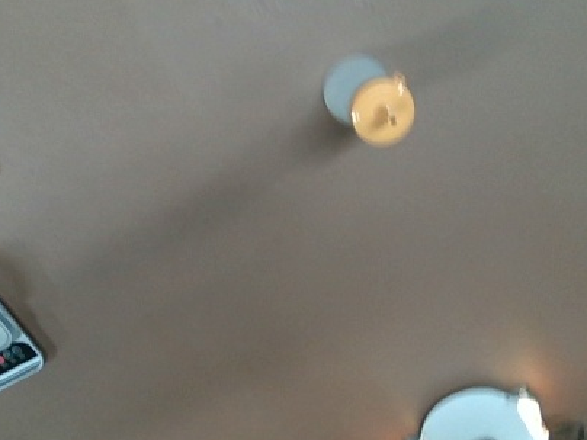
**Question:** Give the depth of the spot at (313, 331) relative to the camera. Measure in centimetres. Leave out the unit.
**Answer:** 73.6

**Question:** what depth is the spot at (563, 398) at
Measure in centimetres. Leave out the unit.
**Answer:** 79.0

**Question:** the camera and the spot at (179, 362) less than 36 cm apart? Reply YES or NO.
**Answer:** NO

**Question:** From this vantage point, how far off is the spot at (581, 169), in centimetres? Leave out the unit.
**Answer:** 68.0

